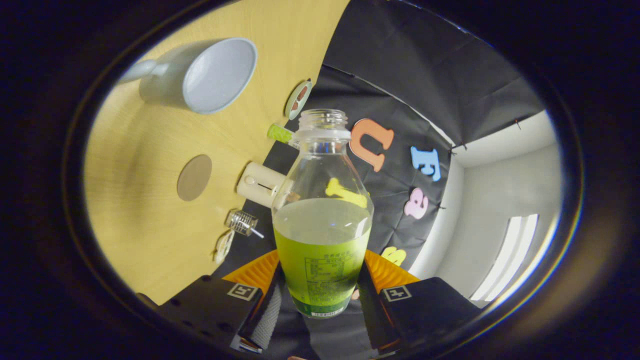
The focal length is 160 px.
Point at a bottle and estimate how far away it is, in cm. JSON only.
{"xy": [323, 205], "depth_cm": 8.7}
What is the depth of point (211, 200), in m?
0.393
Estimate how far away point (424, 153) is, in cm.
106.1
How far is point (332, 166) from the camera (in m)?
0.094
